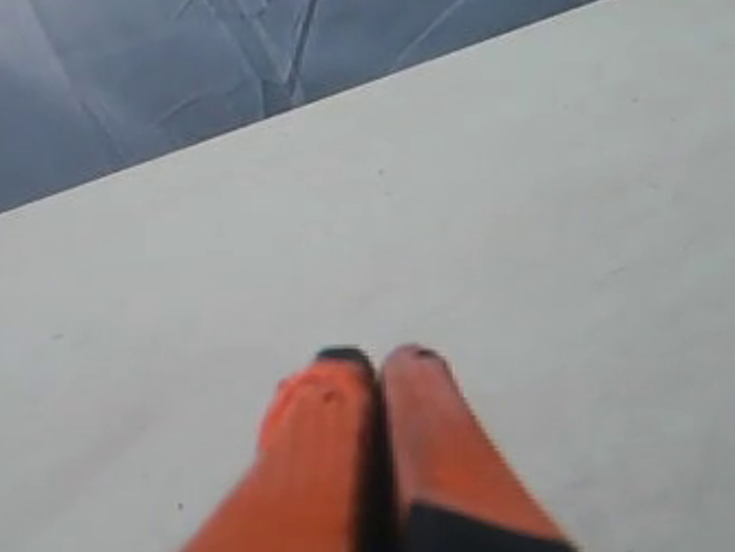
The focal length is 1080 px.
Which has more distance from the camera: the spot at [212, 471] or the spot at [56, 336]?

the spot at [56, 336]

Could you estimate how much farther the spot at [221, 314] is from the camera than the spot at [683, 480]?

4.7 inches

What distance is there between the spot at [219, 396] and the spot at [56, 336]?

4.4 inches

